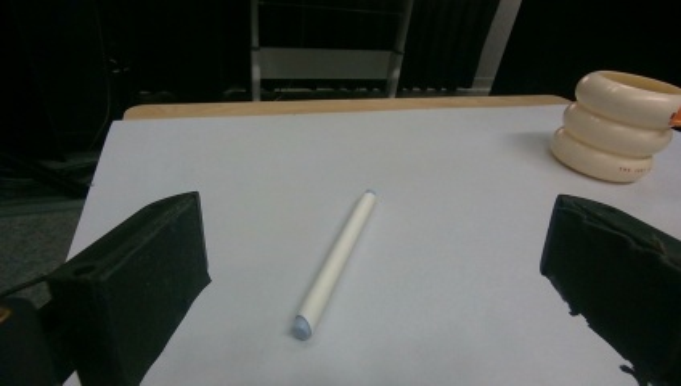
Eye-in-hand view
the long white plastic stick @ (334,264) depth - 0.226 m.
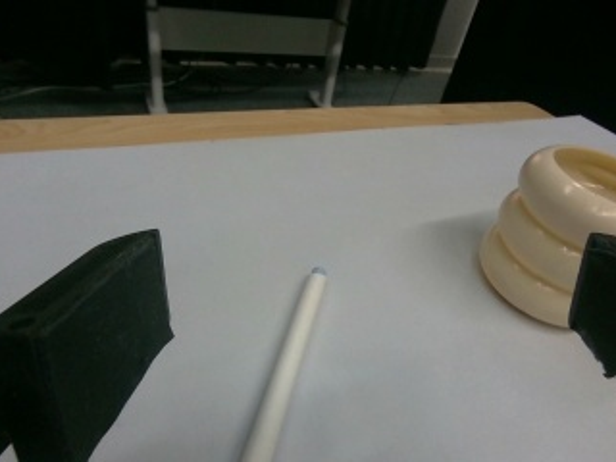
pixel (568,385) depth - 0.249 m.
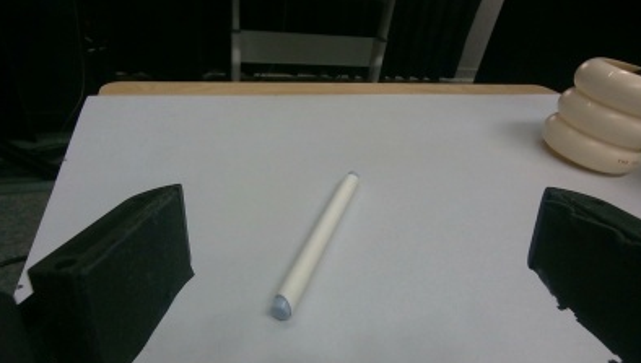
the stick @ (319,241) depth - 0.226 m.
